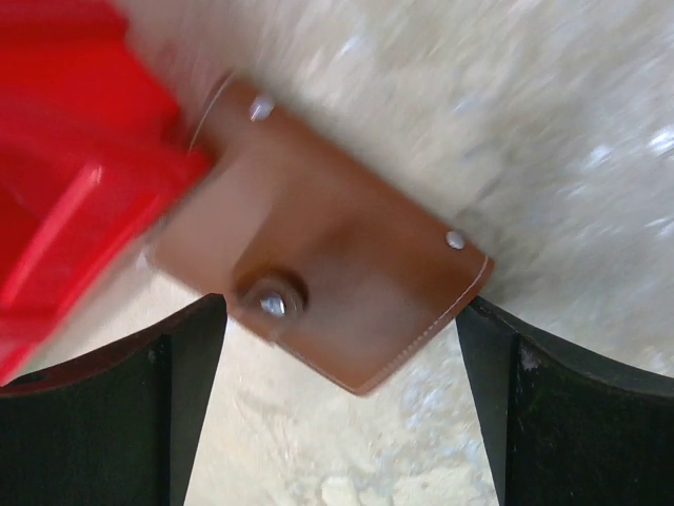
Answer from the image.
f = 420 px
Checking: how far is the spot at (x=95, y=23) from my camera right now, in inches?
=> 4.9in.
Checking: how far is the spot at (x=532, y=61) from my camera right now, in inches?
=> 4.3in.
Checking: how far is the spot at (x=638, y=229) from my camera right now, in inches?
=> 4.8in.
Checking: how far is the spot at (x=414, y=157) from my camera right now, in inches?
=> 5.1in.
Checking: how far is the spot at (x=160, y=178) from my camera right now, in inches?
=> 4.7in.
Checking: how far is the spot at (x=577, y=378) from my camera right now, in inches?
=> 2.9in.
